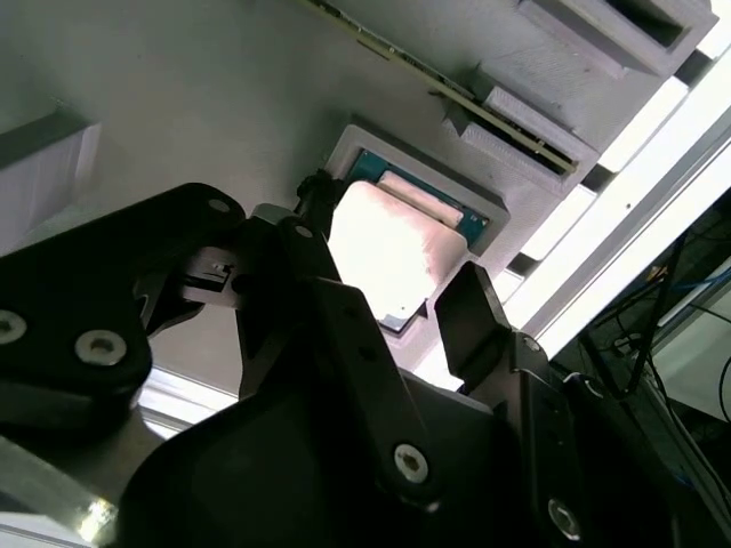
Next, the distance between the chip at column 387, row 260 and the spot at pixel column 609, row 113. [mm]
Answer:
About 80 millimetres apart.
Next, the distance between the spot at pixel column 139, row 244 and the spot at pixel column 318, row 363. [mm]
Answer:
About 41 millimetres apart.
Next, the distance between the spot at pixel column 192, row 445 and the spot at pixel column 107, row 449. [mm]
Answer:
About 12 millimetres apart.
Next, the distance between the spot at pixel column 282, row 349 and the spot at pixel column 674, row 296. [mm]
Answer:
About 1077 millimetres apart.
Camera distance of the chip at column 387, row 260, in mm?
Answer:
Roughly 148 millimetres.
